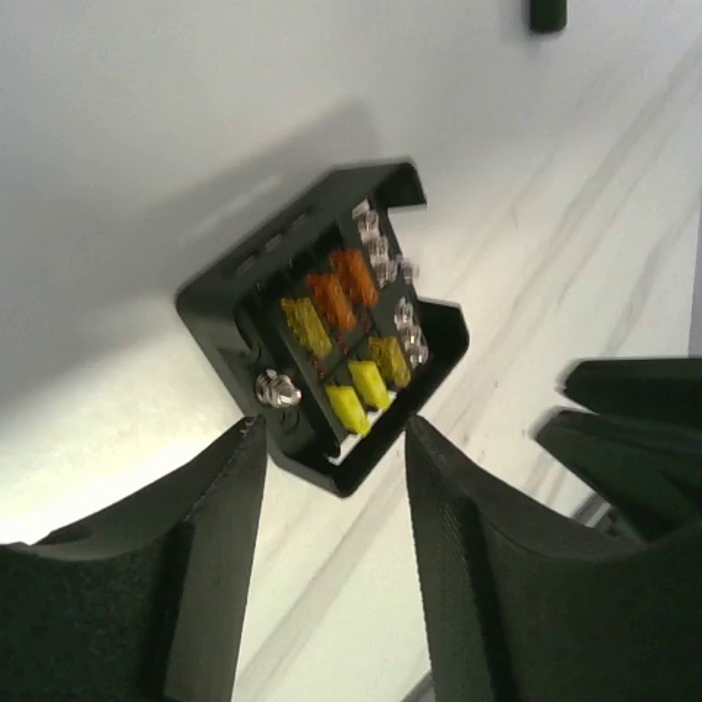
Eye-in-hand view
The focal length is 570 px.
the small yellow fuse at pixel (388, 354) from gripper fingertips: 0.061 m
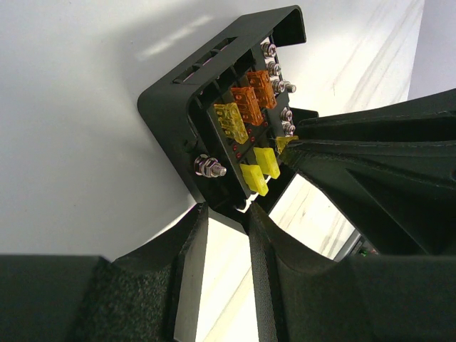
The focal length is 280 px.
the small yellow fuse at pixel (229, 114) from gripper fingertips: 0.052 m
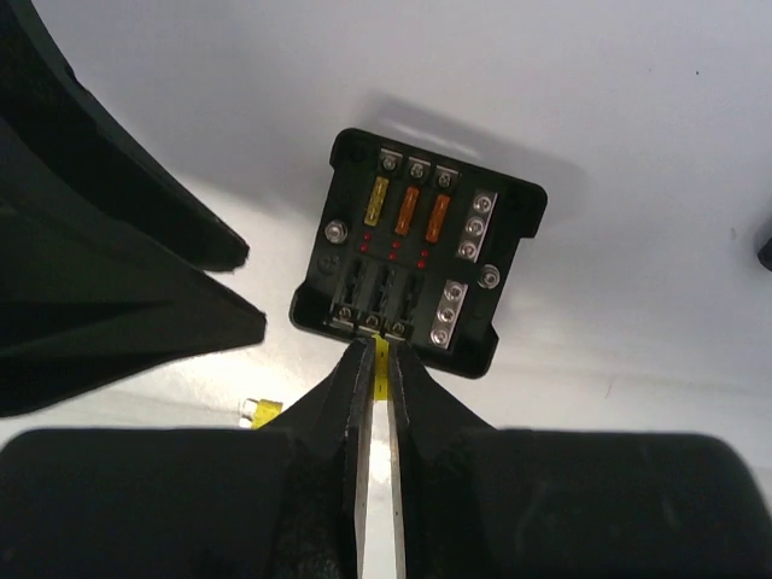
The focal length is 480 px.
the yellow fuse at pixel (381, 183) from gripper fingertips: 0.073 m
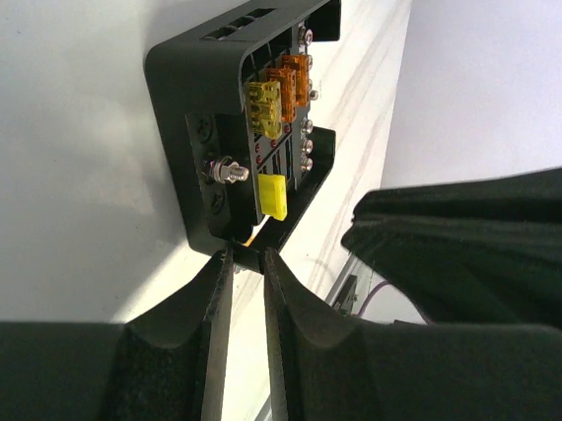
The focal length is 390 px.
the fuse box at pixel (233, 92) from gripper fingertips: 0.068 m
